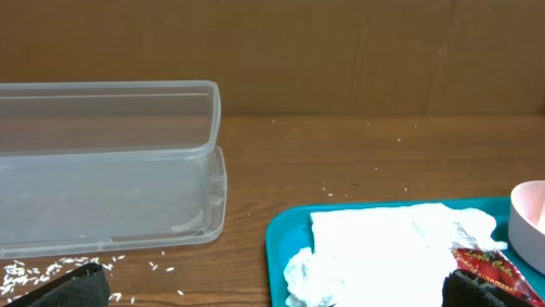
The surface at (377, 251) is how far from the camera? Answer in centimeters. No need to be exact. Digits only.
31
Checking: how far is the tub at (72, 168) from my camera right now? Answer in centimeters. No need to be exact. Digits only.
29
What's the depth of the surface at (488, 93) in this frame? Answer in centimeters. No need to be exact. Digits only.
63
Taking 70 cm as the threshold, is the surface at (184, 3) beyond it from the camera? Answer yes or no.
no
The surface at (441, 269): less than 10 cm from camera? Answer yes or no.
no
